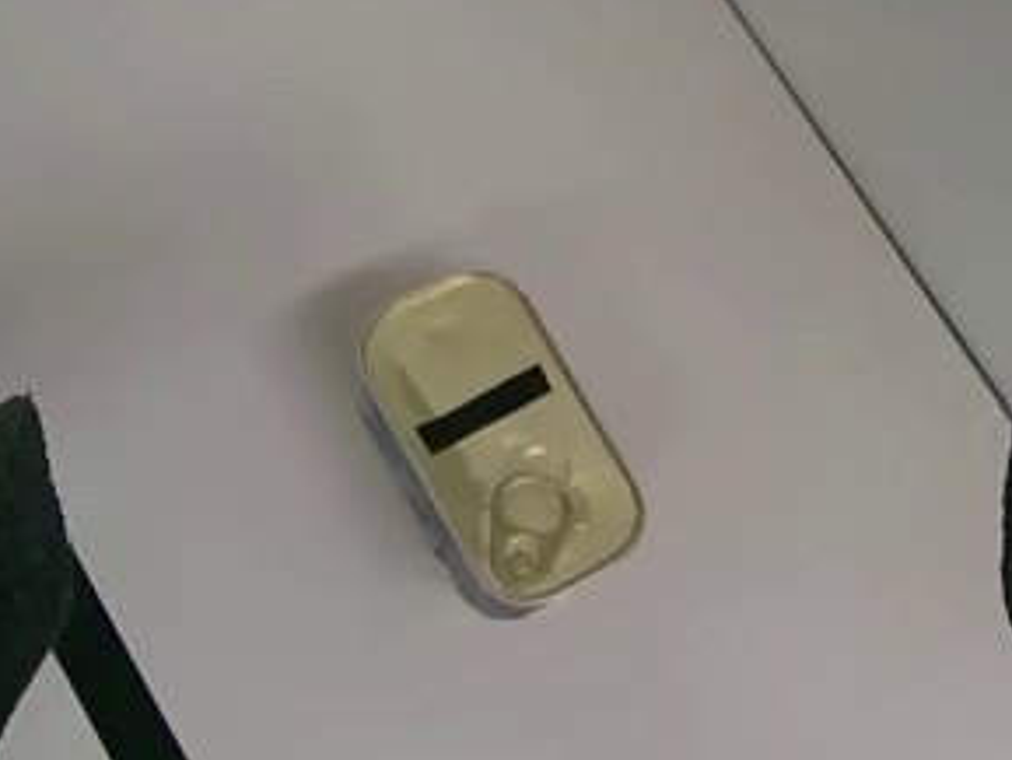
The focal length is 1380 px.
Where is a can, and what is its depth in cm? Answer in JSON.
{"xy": [484, 432], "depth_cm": 41.0}
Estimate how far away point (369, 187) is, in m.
0.479
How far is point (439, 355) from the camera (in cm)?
41.4
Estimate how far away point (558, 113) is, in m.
0.506
